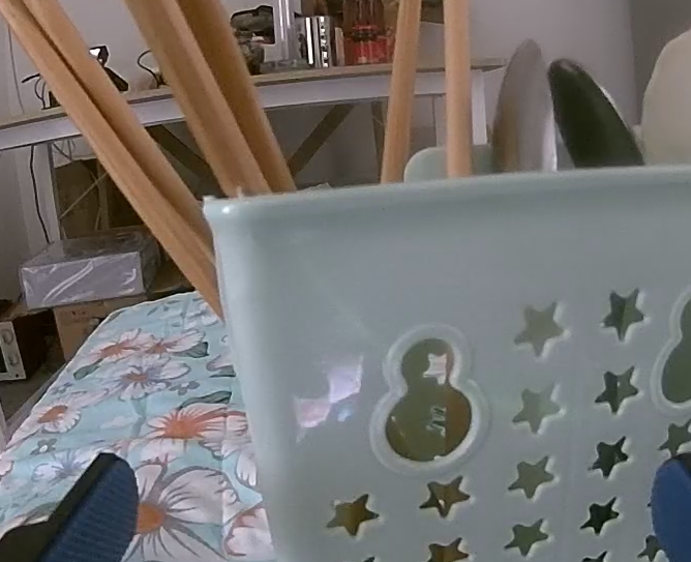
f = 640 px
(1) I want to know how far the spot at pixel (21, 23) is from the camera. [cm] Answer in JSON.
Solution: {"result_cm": 11.9}
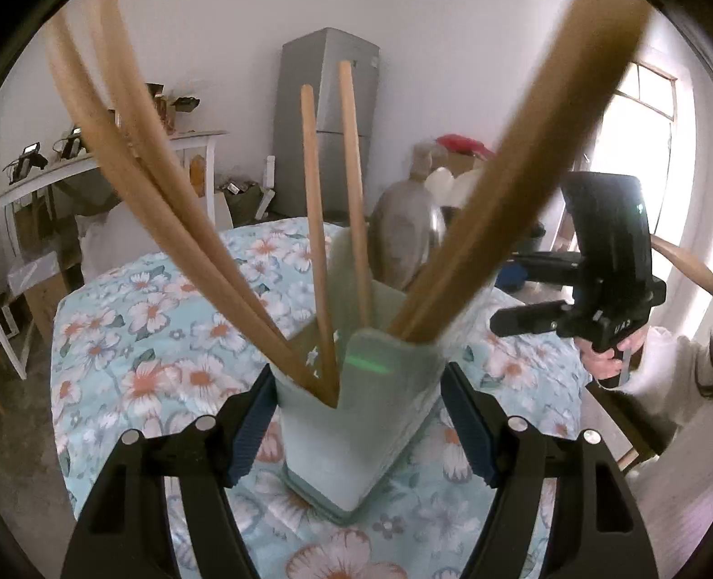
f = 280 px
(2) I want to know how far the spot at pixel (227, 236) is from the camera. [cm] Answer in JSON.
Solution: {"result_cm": 42.8}
